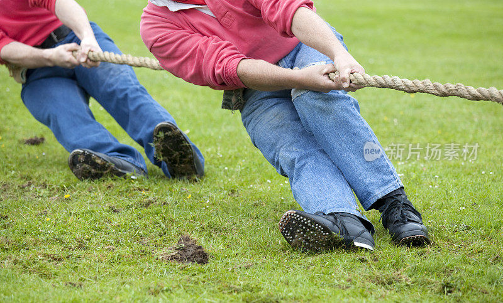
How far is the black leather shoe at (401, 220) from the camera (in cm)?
500.4
